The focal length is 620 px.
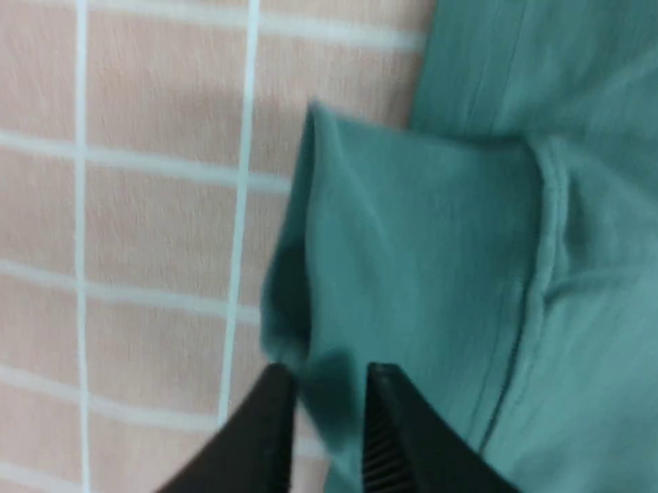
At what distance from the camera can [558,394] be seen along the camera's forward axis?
15.9 centimetres

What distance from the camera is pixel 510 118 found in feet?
0.480

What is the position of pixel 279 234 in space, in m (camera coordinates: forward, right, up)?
(0.176, -0.014, 0.003)

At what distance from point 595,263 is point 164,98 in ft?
0.395

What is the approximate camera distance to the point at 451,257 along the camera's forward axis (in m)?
0.155

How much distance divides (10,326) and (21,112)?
0.072 meters

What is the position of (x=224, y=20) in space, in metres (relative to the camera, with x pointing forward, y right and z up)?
(0.164, -0.028, 0.059)

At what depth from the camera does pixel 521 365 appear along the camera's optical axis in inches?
6.13

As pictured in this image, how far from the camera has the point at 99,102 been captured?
17.7 centimetres

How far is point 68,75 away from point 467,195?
0.382 feet

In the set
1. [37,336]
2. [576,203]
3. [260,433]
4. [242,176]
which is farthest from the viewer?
[37,336]

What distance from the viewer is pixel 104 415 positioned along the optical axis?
8.16 inches

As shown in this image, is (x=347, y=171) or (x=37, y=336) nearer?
(x=347, y=171)

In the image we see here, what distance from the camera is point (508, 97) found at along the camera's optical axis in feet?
0.476

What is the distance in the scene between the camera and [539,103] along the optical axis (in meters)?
0.144

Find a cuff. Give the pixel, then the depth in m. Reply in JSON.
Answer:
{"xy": [397, 246], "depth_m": 0.156}

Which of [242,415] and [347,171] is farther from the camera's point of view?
[347,171]

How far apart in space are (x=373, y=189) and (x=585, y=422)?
0.269ft
